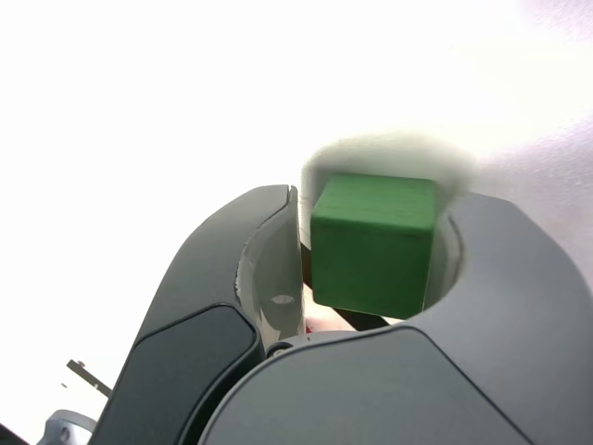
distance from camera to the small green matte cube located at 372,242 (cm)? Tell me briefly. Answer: About 11.2cm.
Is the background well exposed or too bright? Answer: Too bright, mostly washed out
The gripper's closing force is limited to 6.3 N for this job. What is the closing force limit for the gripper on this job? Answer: The closing force limit is 6.3 N.
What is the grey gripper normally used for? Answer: Grasping and holding objects
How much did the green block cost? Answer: The photo can't tell me what the green block cost.
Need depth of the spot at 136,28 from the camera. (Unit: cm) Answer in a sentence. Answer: It's roughly 15.0cm from the lens.
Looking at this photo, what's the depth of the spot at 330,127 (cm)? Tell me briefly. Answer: Depth: 14.5cm.
